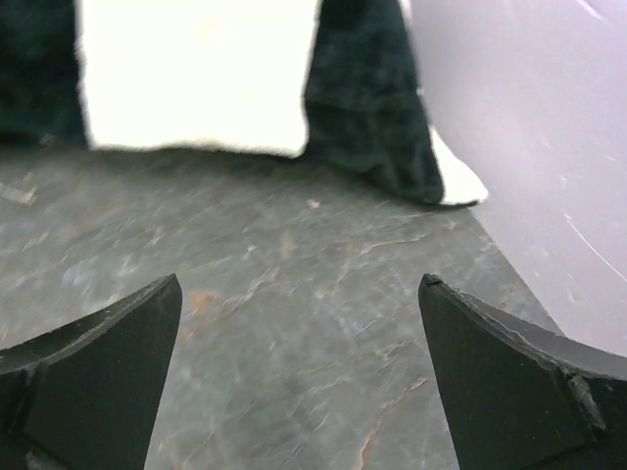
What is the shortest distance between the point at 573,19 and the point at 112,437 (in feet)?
1.32

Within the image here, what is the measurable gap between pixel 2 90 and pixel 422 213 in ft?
1.03

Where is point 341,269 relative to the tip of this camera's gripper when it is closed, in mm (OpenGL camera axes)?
(25, -8, -163)

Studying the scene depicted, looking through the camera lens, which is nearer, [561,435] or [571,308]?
[561,435]

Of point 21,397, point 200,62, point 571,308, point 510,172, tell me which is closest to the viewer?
point 21,397

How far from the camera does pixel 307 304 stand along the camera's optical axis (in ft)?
0.94

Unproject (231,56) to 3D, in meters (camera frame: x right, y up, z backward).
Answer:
(-0.051, 0.111, -0.261)

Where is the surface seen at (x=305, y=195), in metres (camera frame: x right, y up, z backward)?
(-0.007, 0.033, -0.349)

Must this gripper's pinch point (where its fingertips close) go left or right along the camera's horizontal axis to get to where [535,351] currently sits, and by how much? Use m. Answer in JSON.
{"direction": "right", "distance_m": 0.048}

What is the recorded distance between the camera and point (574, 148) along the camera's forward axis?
34.3 centimetres

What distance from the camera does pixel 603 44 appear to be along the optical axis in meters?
0.31

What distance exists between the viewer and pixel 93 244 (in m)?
0.27

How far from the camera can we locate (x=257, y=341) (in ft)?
0.86

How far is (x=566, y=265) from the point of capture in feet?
1.19

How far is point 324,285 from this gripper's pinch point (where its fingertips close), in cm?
15.2

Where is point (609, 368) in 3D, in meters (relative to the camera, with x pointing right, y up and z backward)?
(0.048, -0.022, -0.070)

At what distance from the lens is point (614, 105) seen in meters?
0.31

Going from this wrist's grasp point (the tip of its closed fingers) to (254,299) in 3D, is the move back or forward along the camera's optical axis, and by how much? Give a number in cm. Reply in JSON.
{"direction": "forward", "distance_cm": 12.9}

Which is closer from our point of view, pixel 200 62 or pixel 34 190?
pixel 200 62

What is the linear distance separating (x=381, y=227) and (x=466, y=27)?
22.5 cm

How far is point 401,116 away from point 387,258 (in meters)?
0.11

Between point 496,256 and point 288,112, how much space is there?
0.713 ft

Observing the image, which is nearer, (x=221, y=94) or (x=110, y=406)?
(x=110, y=406)

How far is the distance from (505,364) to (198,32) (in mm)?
245

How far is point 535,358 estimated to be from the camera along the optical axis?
0.08 m

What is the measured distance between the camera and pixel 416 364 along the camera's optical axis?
281 mm

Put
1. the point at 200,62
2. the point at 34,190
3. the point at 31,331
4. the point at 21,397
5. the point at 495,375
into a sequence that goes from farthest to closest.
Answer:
the point at 34,190, the point at 200,62, the point at 31,331, the point at 495,375, the point at 21,397
